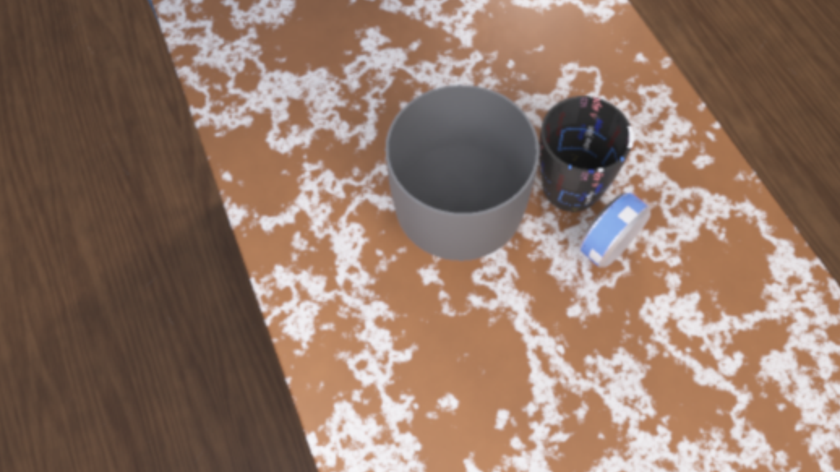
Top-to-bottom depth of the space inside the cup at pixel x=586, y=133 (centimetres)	11.2
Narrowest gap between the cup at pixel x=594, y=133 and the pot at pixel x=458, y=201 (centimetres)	0.6
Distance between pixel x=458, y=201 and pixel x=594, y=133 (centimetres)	17.6
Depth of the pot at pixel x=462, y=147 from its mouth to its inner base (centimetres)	11.6
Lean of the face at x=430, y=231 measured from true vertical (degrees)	2
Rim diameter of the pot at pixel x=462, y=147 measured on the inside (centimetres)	15.6
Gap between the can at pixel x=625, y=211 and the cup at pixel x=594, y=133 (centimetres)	1.6
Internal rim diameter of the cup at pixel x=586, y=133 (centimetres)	9.1
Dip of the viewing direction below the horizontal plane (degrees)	65
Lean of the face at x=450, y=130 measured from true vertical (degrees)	3
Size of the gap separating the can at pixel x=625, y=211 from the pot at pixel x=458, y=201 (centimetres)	6.9
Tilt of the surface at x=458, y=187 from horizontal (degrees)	0
